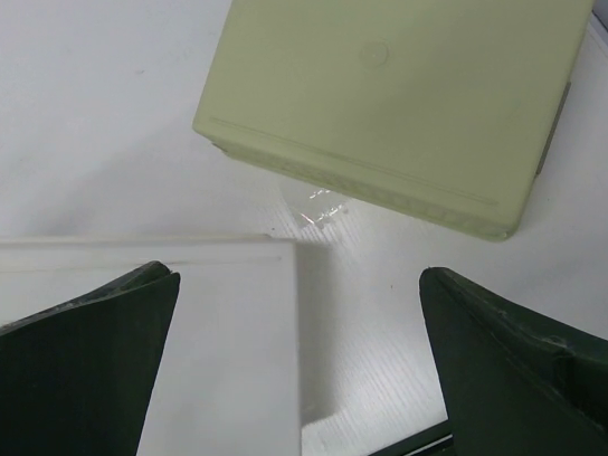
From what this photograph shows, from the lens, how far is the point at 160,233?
0.466m

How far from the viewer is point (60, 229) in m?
0.499

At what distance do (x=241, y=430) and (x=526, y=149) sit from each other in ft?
1.025

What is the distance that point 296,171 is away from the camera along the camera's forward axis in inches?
15.83

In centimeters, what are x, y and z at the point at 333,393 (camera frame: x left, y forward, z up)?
(-2.8, 41.3, -15.6)

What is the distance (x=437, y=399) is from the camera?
1.280ft

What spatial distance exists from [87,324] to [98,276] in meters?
0.292

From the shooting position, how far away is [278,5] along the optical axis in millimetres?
355

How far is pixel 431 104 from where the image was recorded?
0.321 meters

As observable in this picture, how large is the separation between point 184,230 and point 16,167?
0.792 ft

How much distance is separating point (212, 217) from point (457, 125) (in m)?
0.254

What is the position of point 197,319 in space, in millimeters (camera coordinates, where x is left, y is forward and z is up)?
(87, 357, -74)

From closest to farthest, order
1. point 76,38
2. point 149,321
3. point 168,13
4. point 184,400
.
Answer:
point 149,321 → point 184,400 → point 168,13 → point 76,38

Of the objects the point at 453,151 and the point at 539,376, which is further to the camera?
the point at 453,151

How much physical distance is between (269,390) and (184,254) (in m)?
0.135

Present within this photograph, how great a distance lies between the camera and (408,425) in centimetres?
39.5

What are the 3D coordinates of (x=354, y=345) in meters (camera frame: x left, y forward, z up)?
(-0.047, 0.410, -0.110)

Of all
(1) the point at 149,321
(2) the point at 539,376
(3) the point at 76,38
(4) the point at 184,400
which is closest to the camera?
(2) the point at 539,376

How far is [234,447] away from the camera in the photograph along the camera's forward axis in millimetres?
368

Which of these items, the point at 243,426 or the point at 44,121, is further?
the point at 44,121

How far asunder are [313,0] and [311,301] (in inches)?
10.38

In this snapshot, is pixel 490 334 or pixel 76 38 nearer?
pixel 490 334

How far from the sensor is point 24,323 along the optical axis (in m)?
0.090
